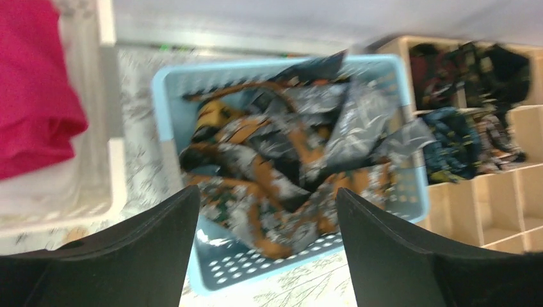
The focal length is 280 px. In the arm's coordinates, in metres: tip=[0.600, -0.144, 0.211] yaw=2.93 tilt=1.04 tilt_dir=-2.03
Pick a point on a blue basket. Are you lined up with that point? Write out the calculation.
Blue basket: pixel (226, 265)
Spot straight below the gripper: (216, 189)
Gap right in the picture ≈ 0.016 m
Gap up in the picture ≈ -0.081 m
Picture right, in the arm's axes = (cos(yaw), sin(yaw)) = (cos(2.93), sin(2.93)) = (-0.978, 0.210)
Picture up, in the arm's axes = (-sin(yaw), cos(yaw)) = (-0.210, -0.978)
Move = gap right · picture right + gap up · picture up = 0.016 · (-0.978, 0.210) + (-0.081) · (-0.210, -0.978) = (0.001, 0.083) m
Goal = tip + move = (0.600, -0.144) + (0.001, 0.083) = (0.601, -0.061) m
Length of the move = √(0.001² + 0.083²) = 0.083 m
Lined up (within 0.02 m)? 0.083 ≥ 0.02, so no
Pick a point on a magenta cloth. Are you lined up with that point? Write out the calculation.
Magenta cloth: pixel (42, 113)
Spot straight below the gripper: (216, 189)
Gap right in the picture ≈ -0.145 m
Gap up in the picture ≈ 0.062 m
Picture right, in the arm's axes = (cos(yaw), sin(yaw)) = (cos(2.93), sin(2.93)) = (-0.978, 0.210)
Picture up, in the arm's axes = (-sin(yaw), cos(yaw)) = (-0.210, -0.978)
Move = gap right · picture right + gap up · picture up = -0.145 · (-0.978, 0.210) + 0.062 · (-0.210, -0.978) = (0.129, -0.091) m
Goal = tip + move = (0.600, -0.144) + (0.129, -0.091) = (0.729, -0.235) m
Length of the move = √(0.129² + (-0.091)²) = 0.158 m
Lined up (within 0.02 m)? 0.158 ≥ 0.02, so no
